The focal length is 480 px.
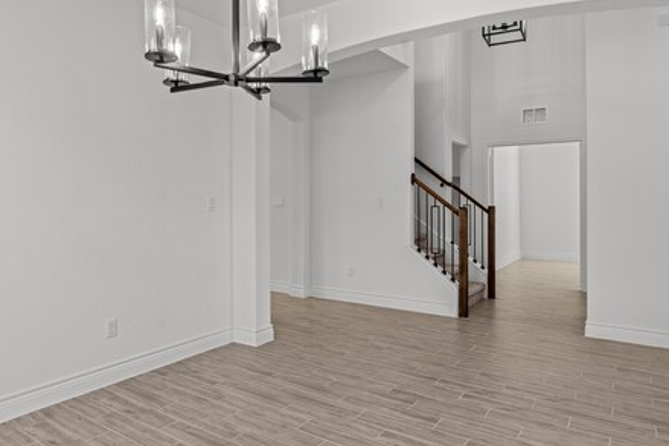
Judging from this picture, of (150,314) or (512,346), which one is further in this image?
(512,346)

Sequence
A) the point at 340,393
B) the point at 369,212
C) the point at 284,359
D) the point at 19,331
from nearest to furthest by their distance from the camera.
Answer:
the point at 19,331 → the point at 340,393 → the point at 284,359 → the point at 369,212

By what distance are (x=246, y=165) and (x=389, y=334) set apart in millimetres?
2160

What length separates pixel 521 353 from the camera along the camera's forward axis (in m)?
4.24

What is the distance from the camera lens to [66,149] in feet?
9.79

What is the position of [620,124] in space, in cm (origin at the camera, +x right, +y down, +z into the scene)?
(262, -92, 463)

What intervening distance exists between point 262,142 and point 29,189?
203 cm

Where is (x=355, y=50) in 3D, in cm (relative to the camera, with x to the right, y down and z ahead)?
(16, -137, 380)

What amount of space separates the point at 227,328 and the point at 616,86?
167 inches

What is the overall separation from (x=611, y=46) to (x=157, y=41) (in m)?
4.48

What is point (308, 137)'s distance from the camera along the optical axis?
21.0 feet

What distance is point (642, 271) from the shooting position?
460 centimetres

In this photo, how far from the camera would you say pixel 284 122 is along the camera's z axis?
6607 mm

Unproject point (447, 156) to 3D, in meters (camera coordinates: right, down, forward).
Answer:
(1.55, -0.94, 6.81)

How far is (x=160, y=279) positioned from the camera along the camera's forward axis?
367 centimetres

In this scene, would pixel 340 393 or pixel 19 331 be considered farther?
pixel 340 393

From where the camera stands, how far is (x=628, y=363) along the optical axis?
4057 millimetres

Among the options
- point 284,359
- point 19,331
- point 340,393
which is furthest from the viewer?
point 284,359

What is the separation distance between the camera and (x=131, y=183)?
3.41 m

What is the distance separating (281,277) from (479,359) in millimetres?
3359

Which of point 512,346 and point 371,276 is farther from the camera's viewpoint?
point 371,276

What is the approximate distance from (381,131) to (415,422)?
3.85 meters

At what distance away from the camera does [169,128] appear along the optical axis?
12.2ft
